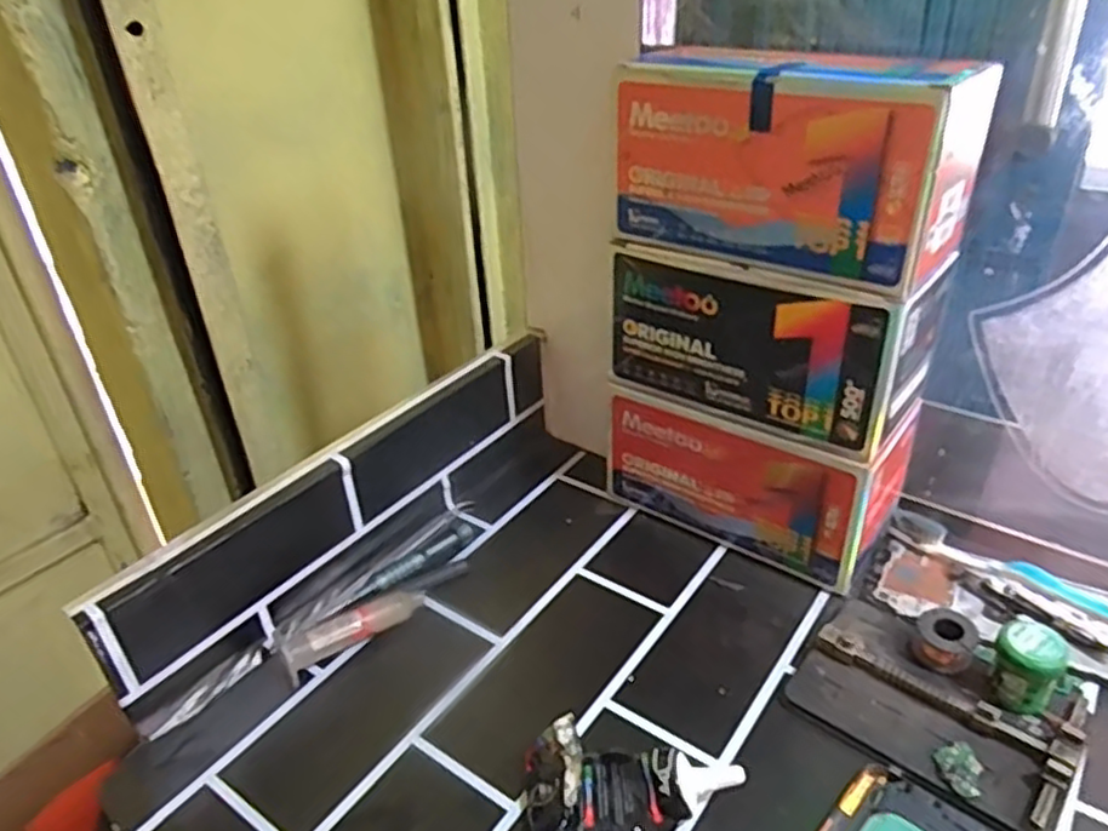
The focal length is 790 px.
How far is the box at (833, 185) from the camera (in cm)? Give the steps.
Edge pixels: (616, 161), (976, 178)
Actual size ≈ 19.5 cm
Size in pixels = √((976 − 616)² + (178 − 161)²) = 360 px
Depth = focal length × actual size ÷ size in pixels = 790 × 19.5 ÷ 360 = 42.8 cm
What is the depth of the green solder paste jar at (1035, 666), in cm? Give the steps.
Edge pixels: (1027, 618), (1027, 715)
Actual size ≈ 4.9 cm
Size in pixels = 715 − 618 = 97 px
Depth = focal length × actual size ÷ size in pixels = 790 × 4.9 ÷ 97 = 39.9 cm
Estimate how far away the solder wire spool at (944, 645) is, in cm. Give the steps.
Edge pixels: (910, 641), (979, 641)
Actual size ≈ 3.8 cm
Size in pixels = 979 − 910 = 69 px
Depth = focal length × actual size ÷ size in pixels = 790 × 3.8 ÷ 69 = 43.5 cm
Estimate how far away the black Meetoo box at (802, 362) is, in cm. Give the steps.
Edge pixels: (612, 340), (930, 362)
Actual size ≈ 19.1 cm
Size in pixels = √((930 − 612)² + (362 − 340)²) = 319 px
Depth = focal length × actual size ÷ size in pixels = 790 × 19.1 ÷ 319 = 47.3 cm
